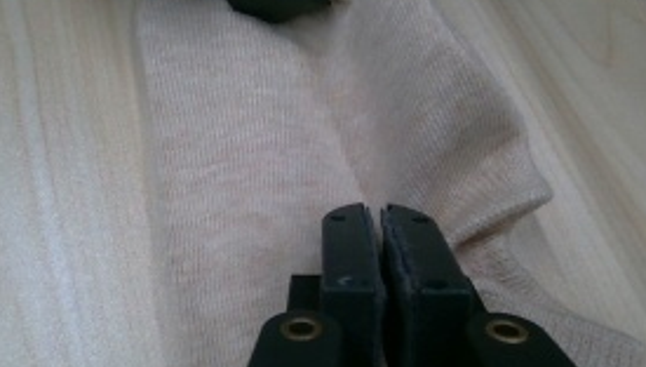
- Tell me: the spot at x=81, y=59 or the sock @ x=297, y=128, which is nearer the camera?
- the sock @ x=297, y=128
- depth of the spot at x=557, y=177 relative to the spot at x=231, y=351, how much more
In centimetres, please.
- 4.1 centimeters
- Tell me how far it is between the sock @ x=297, y=128 and the spot at x=231, y=351. In centimetres, please.
- 5.0 centimeters
- From where the camera is, is the spot at x=637, y=132 the more distant one compared to the spot at x=452, y=175? Answer yes or no.
- yes
- Estimate the true distance between the spot at x=637, y=132 and the spot at x=238, y=135. In centimetres, please.
- 10.6 centimeters
- How far off is the spot at x=454, y=64 from whoever took this picture, in centimetres?
- 11.2 centimeters
